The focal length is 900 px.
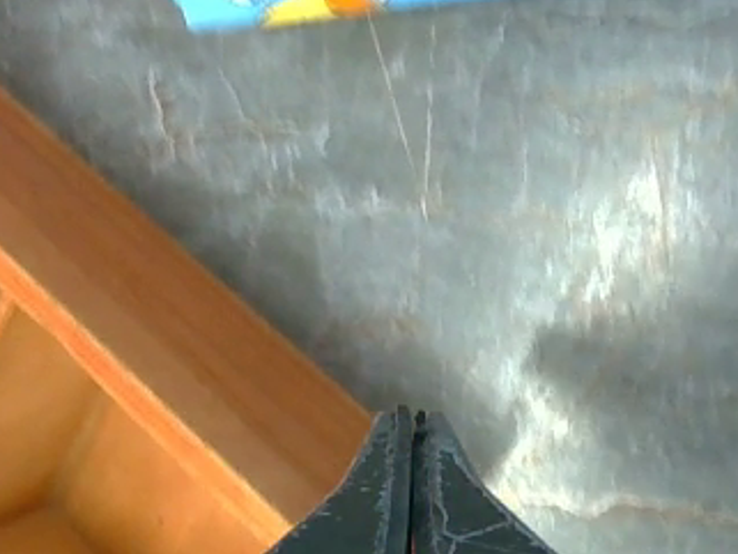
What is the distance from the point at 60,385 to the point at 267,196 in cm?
6.6

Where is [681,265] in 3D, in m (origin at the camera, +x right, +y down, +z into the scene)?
(0.057, -0.002, 0.161)

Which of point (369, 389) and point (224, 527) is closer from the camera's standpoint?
point (369, 389)

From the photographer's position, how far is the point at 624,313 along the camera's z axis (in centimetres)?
16.7

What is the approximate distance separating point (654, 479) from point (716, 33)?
8.2 cm

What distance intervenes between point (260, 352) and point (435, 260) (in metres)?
0.04

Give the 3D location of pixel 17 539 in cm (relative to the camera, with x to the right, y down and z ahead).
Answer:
(-9.0, 6.7, 23.0)

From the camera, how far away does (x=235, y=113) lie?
8.10 inches

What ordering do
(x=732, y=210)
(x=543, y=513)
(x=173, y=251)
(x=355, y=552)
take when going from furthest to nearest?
1. (x=173, y=251)
2. (x=543, y=513)
3. (x=732, y=210)
4. (x=355, y=552)

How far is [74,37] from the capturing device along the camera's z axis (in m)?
0.23

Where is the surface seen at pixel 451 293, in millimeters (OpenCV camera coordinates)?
(17, 4, 184)

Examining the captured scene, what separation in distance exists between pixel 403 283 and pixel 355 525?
9.8 centimetres

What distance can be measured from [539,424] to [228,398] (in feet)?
0.20

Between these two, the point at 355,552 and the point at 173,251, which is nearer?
the point at 355,552

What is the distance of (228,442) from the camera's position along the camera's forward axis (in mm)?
161

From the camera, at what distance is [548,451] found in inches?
6.96

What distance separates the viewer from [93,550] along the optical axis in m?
0.24

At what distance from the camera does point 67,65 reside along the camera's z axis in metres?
0.23

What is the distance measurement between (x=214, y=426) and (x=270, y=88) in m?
0.08

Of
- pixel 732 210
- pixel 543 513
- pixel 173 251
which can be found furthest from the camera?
pixel 173 251

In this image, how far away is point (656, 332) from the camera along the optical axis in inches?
6.46

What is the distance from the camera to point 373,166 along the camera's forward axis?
0.19 metres

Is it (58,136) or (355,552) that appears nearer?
(355,552)
